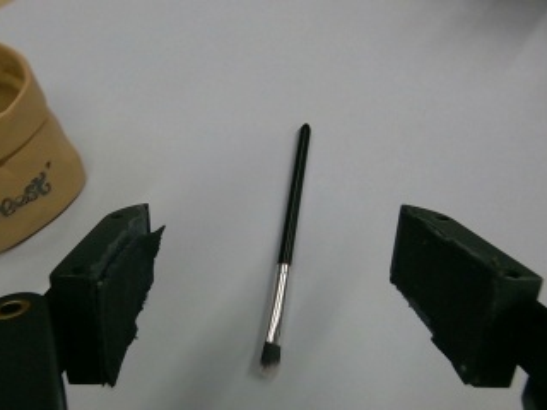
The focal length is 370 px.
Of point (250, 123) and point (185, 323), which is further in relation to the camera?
point (250, 123)

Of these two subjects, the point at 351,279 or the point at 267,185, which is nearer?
the point at 351,279

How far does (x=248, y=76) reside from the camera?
0.904ft

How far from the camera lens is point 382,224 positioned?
0.719ft

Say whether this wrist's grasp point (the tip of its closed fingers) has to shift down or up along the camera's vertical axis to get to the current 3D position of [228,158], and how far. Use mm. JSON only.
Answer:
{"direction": "up", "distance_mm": 37}

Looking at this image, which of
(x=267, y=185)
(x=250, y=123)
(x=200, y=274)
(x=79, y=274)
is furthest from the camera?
(x=250, y=123)

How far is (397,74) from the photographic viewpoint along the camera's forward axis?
288 mm

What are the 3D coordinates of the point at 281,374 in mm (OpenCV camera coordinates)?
(3, 79, 173)

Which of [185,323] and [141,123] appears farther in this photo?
[141,123]

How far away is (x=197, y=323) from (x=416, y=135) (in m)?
0.185

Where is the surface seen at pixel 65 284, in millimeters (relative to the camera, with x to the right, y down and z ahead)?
(-38, 14, 64)

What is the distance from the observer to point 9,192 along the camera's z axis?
0.534 feet

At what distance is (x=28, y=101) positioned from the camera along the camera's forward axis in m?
0.152

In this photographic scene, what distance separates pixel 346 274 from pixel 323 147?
8.6 cm

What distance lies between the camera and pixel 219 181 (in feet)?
0.740

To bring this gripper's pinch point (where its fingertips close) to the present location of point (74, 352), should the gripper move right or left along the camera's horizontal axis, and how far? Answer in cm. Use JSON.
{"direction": "left", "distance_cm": 3.8}

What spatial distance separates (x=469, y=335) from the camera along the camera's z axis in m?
0.076

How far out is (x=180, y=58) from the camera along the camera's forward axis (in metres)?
0.280

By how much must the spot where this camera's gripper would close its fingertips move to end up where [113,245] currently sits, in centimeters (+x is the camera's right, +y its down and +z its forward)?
(-3.4, 0.2, -3.8)

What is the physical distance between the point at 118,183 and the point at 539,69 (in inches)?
12.68

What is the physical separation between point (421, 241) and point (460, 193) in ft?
0.544

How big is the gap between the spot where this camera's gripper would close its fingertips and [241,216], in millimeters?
103

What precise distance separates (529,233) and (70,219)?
0.263 metres

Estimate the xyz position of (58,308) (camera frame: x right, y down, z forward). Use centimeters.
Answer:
(-4.0, 1.9, 6.5)

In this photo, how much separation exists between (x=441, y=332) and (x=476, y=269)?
18 millimetres

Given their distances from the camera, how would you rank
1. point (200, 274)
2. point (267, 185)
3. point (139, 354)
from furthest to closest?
point (267, 185) > point (200, 274) > point (139, 354)

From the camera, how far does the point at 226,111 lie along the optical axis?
255mm
